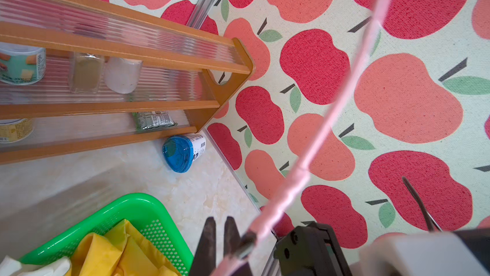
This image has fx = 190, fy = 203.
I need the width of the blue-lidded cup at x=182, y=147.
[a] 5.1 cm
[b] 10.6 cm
b
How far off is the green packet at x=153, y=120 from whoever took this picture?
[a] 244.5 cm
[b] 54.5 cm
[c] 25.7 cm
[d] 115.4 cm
b
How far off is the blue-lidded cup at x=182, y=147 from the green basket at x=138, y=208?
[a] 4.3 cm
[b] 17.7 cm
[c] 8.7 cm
b
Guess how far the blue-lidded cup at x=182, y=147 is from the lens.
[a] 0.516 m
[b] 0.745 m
a
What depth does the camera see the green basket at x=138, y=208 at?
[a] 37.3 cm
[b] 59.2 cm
a
